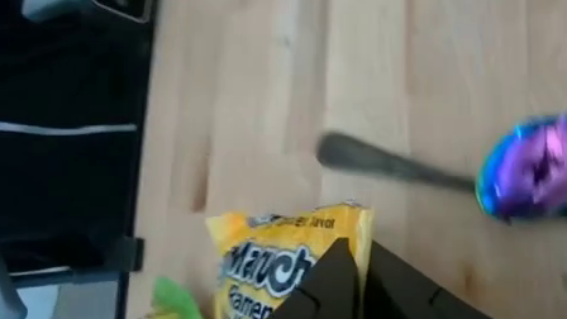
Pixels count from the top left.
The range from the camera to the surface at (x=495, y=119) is 15 cm.
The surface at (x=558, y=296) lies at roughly 12 cm from the camera.
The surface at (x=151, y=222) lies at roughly 31 cm from the camera.
